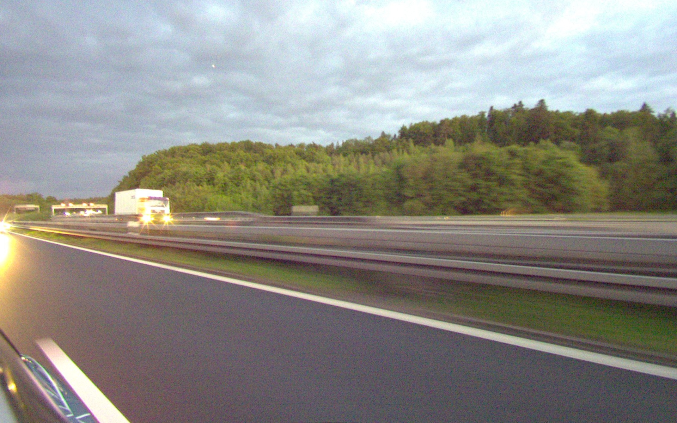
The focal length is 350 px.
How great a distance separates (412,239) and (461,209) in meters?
75.5

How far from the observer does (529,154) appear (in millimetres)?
72409

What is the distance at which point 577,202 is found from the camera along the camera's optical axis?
223 feet

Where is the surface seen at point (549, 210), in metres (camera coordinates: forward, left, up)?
(71.59, -44.10, 0.01)

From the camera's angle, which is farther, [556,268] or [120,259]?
[120,259]

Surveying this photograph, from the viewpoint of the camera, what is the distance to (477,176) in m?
71.4

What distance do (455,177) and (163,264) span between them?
67963 millimetres

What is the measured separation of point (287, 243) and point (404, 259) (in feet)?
13.3

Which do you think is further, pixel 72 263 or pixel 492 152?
pixel 492 152

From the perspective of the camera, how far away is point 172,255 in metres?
12.0

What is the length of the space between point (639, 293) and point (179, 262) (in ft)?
35.3

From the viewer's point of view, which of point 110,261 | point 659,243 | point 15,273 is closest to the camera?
point 659,243

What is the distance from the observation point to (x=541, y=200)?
241 ft

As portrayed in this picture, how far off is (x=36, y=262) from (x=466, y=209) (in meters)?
75.9

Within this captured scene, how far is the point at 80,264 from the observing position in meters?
11.4

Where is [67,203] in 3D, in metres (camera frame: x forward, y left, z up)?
(24.57, 18.55, 0.47)

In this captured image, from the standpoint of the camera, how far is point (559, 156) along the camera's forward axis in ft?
236

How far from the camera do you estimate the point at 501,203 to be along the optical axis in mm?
69344

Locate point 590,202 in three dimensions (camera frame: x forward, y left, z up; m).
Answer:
(77.93, -56.92, 1.74)

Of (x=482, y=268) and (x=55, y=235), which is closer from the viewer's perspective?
(x=482, y=268)

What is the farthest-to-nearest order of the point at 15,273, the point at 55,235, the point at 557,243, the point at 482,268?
the point at 55,235 → the point at 15,273 → the point at 482,268 → the point at 557,243

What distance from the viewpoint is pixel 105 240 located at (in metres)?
18.3

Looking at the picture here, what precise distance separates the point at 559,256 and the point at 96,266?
12302mm
